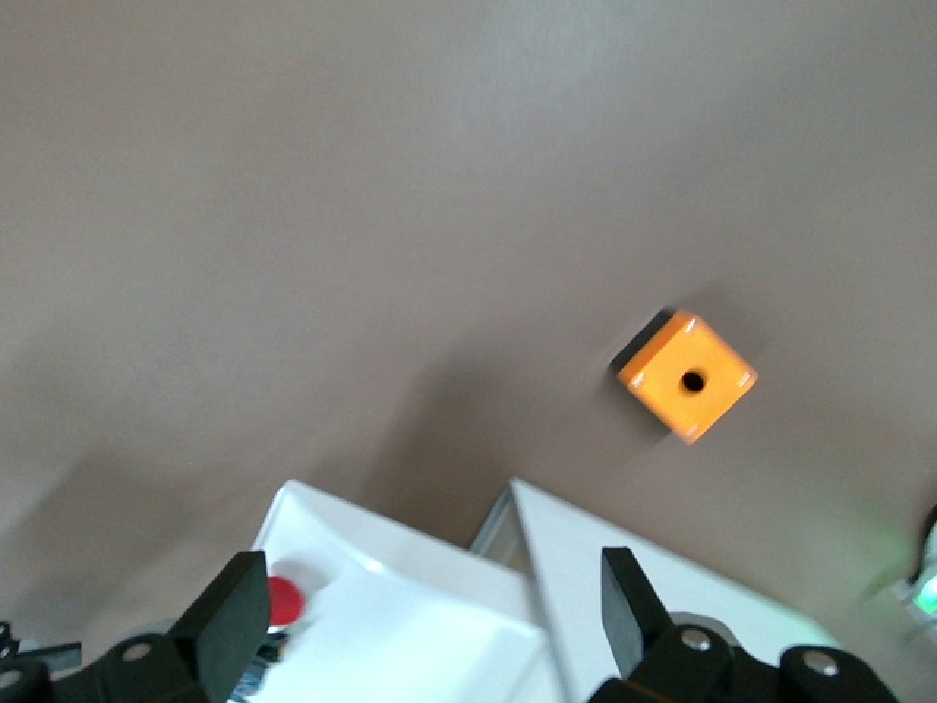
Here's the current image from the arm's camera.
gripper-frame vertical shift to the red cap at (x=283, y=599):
11.9cm down.
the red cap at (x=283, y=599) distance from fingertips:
24.4cm.
